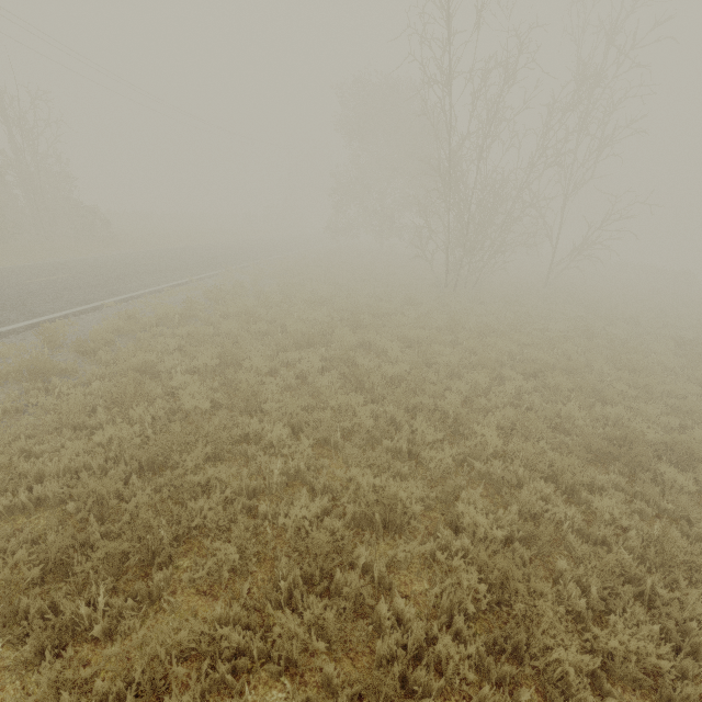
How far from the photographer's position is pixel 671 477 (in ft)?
18.2

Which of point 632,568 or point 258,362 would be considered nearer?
point 632,568

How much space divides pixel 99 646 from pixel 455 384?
694 centimetres

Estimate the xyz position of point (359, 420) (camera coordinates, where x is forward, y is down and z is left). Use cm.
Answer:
(647, 128, -15)

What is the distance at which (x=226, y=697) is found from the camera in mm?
2943

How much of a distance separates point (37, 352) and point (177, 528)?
6619mm

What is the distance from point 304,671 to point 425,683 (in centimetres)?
106

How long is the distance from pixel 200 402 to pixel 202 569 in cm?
305

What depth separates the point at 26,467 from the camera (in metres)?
4.66

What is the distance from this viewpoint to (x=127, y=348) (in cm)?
830

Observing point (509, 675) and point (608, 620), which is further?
point (608, 620)

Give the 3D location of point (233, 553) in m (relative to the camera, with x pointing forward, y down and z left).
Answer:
(3.60, 2.07, 1.21)

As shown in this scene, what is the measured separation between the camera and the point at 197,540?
426 cm

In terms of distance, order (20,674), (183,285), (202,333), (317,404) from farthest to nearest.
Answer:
(183,285) > (202,333) > (317,404) > (20,674)

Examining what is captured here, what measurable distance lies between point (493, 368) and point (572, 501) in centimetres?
426

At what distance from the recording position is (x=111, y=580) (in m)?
3.58

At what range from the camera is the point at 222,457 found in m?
5.48

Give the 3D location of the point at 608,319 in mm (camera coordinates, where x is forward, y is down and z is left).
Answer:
(14859, -1323, -10889)

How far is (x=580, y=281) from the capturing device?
2561 cm

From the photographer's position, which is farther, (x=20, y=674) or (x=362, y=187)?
(x=362, y=187)

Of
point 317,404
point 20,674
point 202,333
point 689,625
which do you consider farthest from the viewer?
point 202,333

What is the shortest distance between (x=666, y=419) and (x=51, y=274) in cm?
2009
